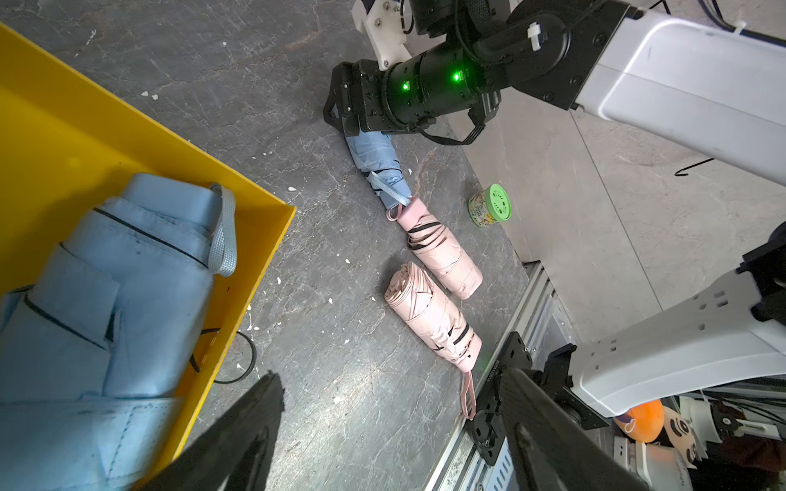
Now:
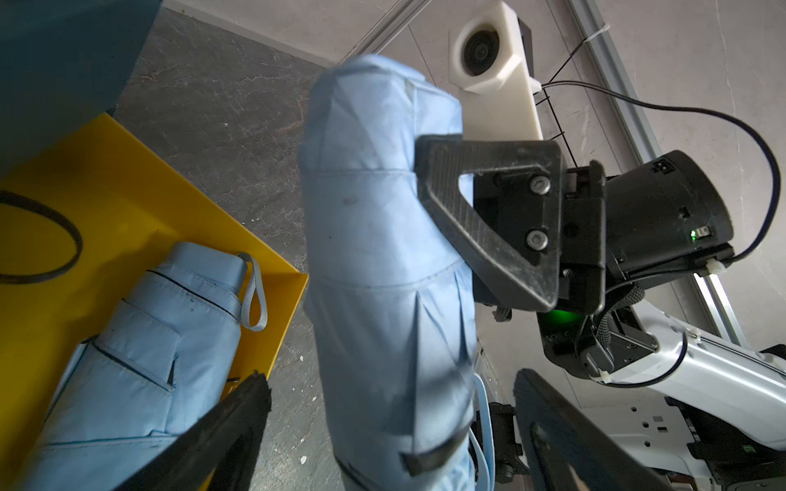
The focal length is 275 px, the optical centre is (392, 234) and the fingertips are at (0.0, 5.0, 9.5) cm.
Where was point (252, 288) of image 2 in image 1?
[222, 225]
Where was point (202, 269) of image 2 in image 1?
[157, 204]
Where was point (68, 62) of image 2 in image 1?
out of view
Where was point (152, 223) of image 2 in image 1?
[111, 156]
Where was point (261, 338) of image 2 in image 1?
[243, 284]
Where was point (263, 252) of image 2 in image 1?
[236, 182]
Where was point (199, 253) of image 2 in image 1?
[154, 185]
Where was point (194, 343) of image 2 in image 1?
[141, 292]
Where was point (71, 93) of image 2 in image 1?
out of view
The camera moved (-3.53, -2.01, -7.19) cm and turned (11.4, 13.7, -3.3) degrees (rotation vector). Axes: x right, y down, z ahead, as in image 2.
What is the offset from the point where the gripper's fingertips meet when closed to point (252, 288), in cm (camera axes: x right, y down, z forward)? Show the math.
Match in image 1: (222, 225)
Lens distortion: small
Without the rotation = (222, 225) rotated by (-11.4, -13.7, 3.3) degrees = (109, 270)
Parallax in x = 109 - 252 = -143 px
Pixels from centre = 109 - 392 = -283 px
Depth = (focal length * move right - pixels from centre * move ahead) / parallax = (275 * (-3.53) - (-283) * (-7.19)) / (-143) = (-970.75 - 2034.77) / (-143) = -3005.52 / (-143) = 21.0 cm
Right of the camera: about -10.7 cm
Down from the camera: about 3.9 cm
From the fingertips = (right, down, depth) - fingertips = (-10.7, 3.9, 21.0) - (0.0, 5.0, 9.5) = (-10.7, -1.1, 11.5) cm
Would closing now pinch that exact spot? no
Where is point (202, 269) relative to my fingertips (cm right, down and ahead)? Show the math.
Match in image 1: (157, 204)
Lens distortion: small
Without the rotation = (157, 204) rotated by (-11.4, -13.7, 3.3) degrees = (15, 239)
Parallax in x = 15 - 202 = -187 px
Pixels from centre = 15 - 392 = -377 px
Depth = (focal length * move right - pixels from centre * move ahead) / parallax = (275 * (-3.53) - (-377) * (-7.19)) / (-187) = (-970.75 - 2710.63) / (-187) = -3681.38 / (-187) = 19.7 cm
Right of the camera: about -13.6 cm
Down from the camera: about 2.3 cm
From the fingertips = (right, down, depth) - fingertips = (-13.6, 2.3, 19.7) - (0.0, 5.0, 9.5) = (-13.6, -2.7, 10.2) cm
Would closing now pinch that exact spot? no
